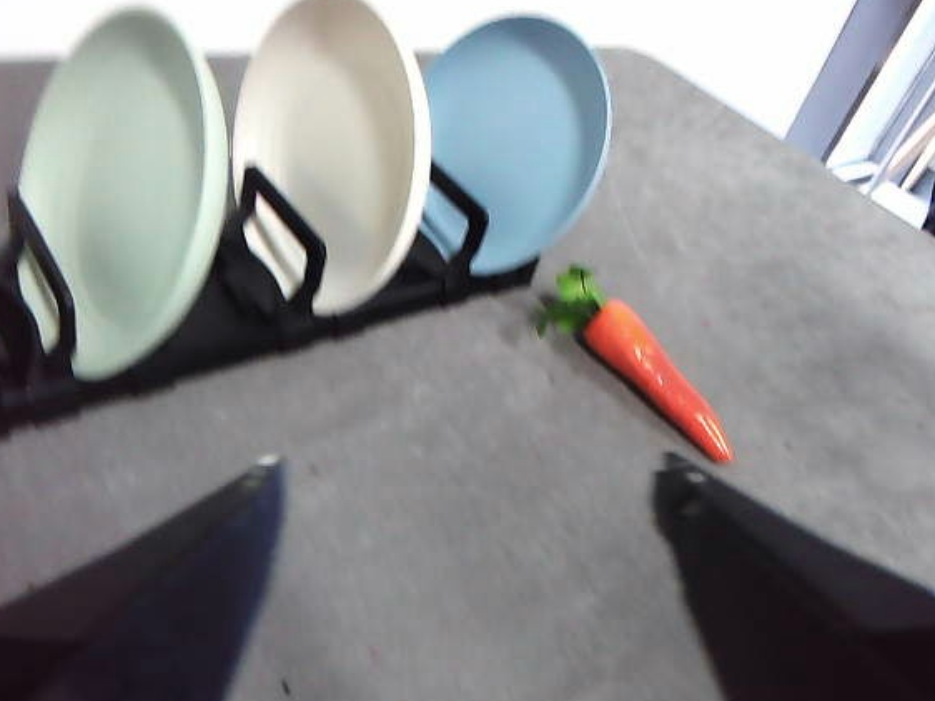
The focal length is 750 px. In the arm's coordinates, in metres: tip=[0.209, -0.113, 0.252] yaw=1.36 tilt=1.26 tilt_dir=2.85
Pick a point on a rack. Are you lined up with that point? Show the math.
Rack: at (15, 383)
Spot straight below the gripper: below the picture
Error right in the picture ~ -0.201 m
Error up in the picture ~ 0.221 m
Picture right, in the arm's axes = (cos(yaw), sin(yaw)) = (cos(1.36), sin(1.36)) = (0.209, 0.978)
Picture up, in the arm's axes = (-sin(yaw), cos(yaw)) = (-0.978, 0.209)
Move = error right * picture right + error up * picture up = -0.201 * (0.209, 0.978) + 0.221 * (-0.978, 0.209) = (-0.258, -0.150) m
New position = tip + move = (0.209, -0.113) + (-0.258, -0.150) = (-0.049, -0.263) m
Length of the move = sqrt((-0.258)**2 + (-0.150)**2) = 0.298 m
Lined up (within 0.02 m)? 0.298 >= 0.02, so no
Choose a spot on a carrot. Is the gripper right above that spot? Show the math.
Carrot: at (621, 342)
Spot straight below the gripper: below the picture
Error right in the picture ~ 0.171 m
Error up in the picture ~ 0.349 m
Picture right, in the arm's axes = (cos(yaw), sin(yaw)) = (cos(1.36), sin(1.36)) = (0.209, 0.978)
Picture up, in the arm's axes = (-sin(yaw), cos(yaw)) = (-0.978, 0.209)
Move = error right * picture right + error up * picture up = 0.171 * (0.209, 0.978) + 0.349 * (-0.978, 0.209) = (-0.306, 0.240) m
New position = tip + move = (0.209, -0.113) + (-0.306, 0.240) = (-0.097, 0.127) m
Length of the move = sqrt((-0.306)**2 + 0.240**2) = 0.389 m
Lined up (within 0.02 m)? 0.389 >= 0.02, so no
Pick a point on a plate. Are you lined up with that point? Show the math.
Plate: at (125, 150)
Spot straight below the gripper: below the picture
Error right in the picture ~ -0.180 m
Error up in the picture ~ 0.339 m
Picture right, in the arm's axes = (cos(yaw), sin(yaw)) = (cos(1.36), sin(1.36)) = (0.209, 0.978)
Picture up, in the arm's axes = (-sin(yaw), cos(yaw)) = (-0.978, 0.209)
Move = error right * picture right + error up * picture up = -0.180 * (0.209, 0.978) + 0.339 * (-0.978, 0.209) = (-0.369, -0.105) m
New position = tip + move = (0.209, -0.113) + (-0.369, -0.105) = (-0.160, -0.218) m
Length of the move = sqrt((-0.369)**2 + (-0.105)**2) = 0.384 m
Lined up (within 0.02 m)? 0.384 >= 0.02, so no
